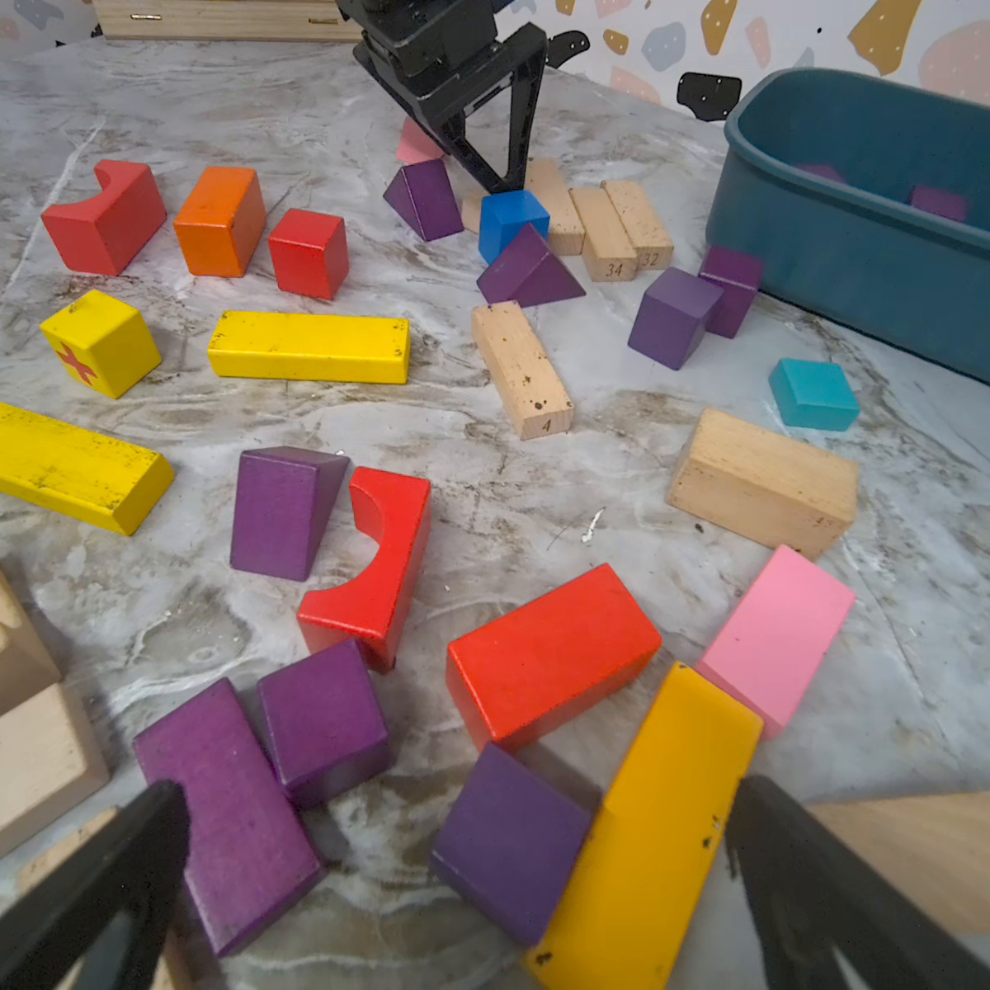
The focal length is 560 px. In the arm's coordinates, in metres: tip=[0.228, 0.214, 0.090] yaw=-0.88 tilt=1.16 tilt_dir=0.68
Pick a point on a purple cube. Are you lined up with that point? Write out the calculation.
Purple cube: pixel (322, 718)
Where the gripper would land, going straight down: (459, 856)
Offset right in the picture ≈ -0.036 m
Offset up in the picture ≈ 0.029 m
Picture right, in the arm's axes = (cos(yaw), sin(yaw)) = (cos(-0.88), sin(-0.88)) = (0.637, -0.771)
Picture up, in the arm's axes = (-sin(yaw), cos(yaw)) = (0.771, 0.637)
Move = offset right · picture right + offset up · picture up = -0.036 · (0.637, -0.771) + 0.029 · (0.771, 0.637) = (-0.001, 0.046) m
New position = tip + move = (0.228, 0.214) + (-0.001, 0.046) = (0.227, 0.260) m
Length of the move = √((-0.001)² + 0.046²) = 0.046 m
Lined up (within 0.02 m)? 0.046 ≥ 0.02, so no
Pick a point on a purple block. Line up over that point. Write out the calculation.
Purple block: pixel (510, 845)
Where the gripper would land, going straight down: (459, 856)
Offset right in the picture ≈ 0.013 m
Offset up in the picture ≈ 0.003 m
Picture right, in the arm's axes = (cos(yaw), sin(yaw)) = (cos(-0.88), sin(-0.88)) = (0.637, -0.771)
Picture up, in the arm's axes = (-sin(yaw), cos(yaw)) = (0.771, 0.637)
Move = offset right · picture right + offset up · picture up = 0.013 · (0.637, -0.771) + 0.003 · (0.771, 0.637) = (0.011, -0.008) m
New position = tip + move = (0.228, 0.214) + (0.011, -0.008) = (0.239, 0.206) m
Length of the move = √(0.011² + (-0.008)²) = 0.014 m
Lined up before moving (within 0.02 m)? 0.014 < 0.02, so yes
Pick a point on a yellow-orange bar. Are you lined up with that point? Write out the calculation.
Yellow-orange bar: pixel (648, 824)
Where the gripper would land, going straight down: (459, 856)
Offset right in the picture ≈ 0.051 m
Offset up in the picture ≈ 0.010 m
Picture right, in the arm's axes = (cos(yaw), sin(yaw)) = (cos(-0.88), sin(-0.88)) = (0.637, -0.771)
Picture up, in the arm's axes = (-sin(yaw), cos(yaw)) = (0.771, 0.637)
Move = offset right · picture right + offset up · picture up = 0.051 · (0.637, -0.771) + 0.010 · (0.771, 0.637) = (0.040, -0.033) m
New position = tip + move = (0.228, 0.214) + (0.040, -0.033) = (0.268, 0.181) m
Length of the move = √(0.040² + (-0.033)²) = 0.052 m
Lined up (within 0.02 m)? 0.052 ≥ 0.02, so no
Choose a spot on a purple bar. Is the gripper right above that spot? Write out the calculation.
Purple bar: pixel (228, 813)
Where the gripper would land, going straight down: (459, 856)
Offset right in the picture ≈ -0.060 m
Offset up in the picture ≈ 0.011 m
Picture right, in the arm's axes = (cos(yaw), sin(yaw)) = (cos(-0.88), sin(-0.88)) = (0.637, -0.771)
Picture up, in the arm's axes = (-sin(yaw), cos(yaw)) = (0.771, 0.637)
Move = offset right · picture right + offset up · picture up = -0.060 · (0.637, -0.771) + 0.011 · (0.771, 0.637) = (-0.030, 0.053) m
New position = tip + move = (0.228, 0.214) + (-0.030, 0.053) = (0.198, 0.267) m
Length of the move = √((-0.030)² + 0.053²) = 0.061 m
Lined up (within 0.02 m)? 0.061 ≥ 0.02, so no
